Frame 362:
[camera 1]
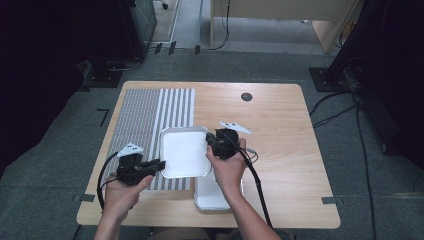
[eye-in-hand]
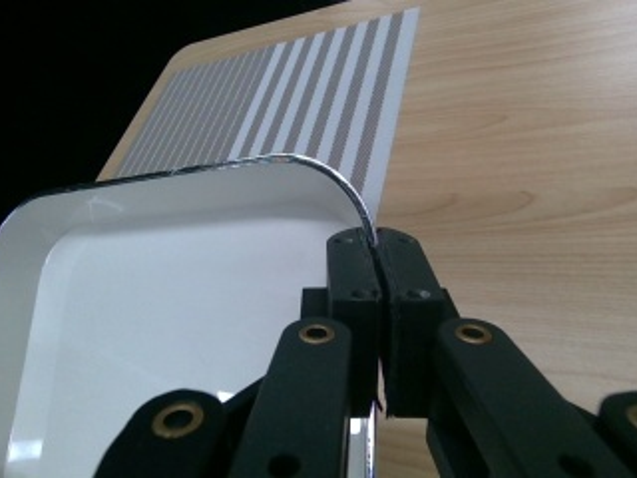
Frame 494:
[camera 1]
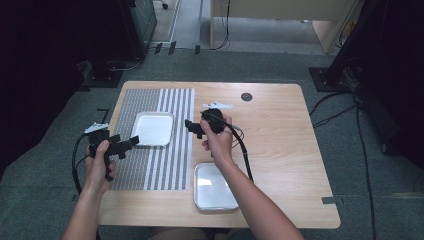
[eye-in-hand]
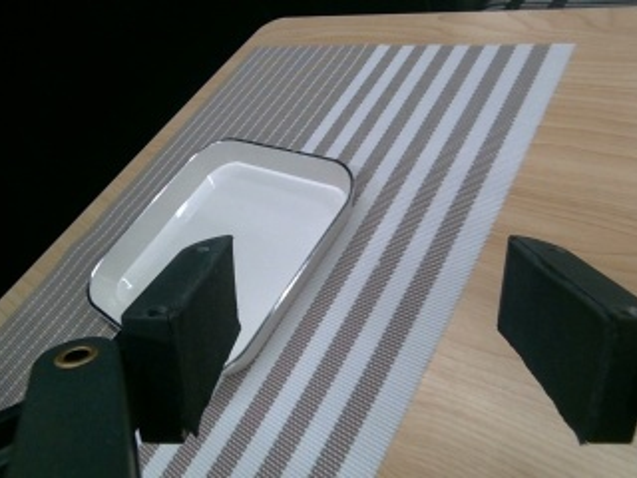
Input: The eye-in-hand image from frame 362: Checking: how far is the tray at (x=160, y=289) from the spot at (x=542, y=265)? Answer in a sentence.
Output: The distance from the tray at (x=160, y=289) to the spot at (x=542, y=265) is 17.9 cm.
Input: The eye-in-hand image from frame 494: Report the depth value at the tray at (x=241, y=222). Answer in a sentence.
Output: From the lens, the tray at (x=241, y=222) is about 29.5 cm away.
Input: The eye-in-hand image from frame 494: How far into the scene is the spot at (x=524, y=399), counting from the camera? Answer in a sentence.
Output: The scene depth at the spot at (x=524, y=399) is 17.0 cm.
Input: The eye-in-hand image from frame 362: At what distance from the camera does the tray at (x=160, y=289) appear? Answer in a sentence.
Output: The tray at (x=160, y=289) is at a depth of 16.7 cm.
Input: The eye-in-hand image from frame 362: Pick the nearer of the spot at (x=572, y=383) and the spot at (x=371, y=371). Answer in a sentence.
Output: Measured from the camera, the closer of the spot at (x=572, y=383) and the spot at (x=371, y=371) is the spot at (x=371, y=371).
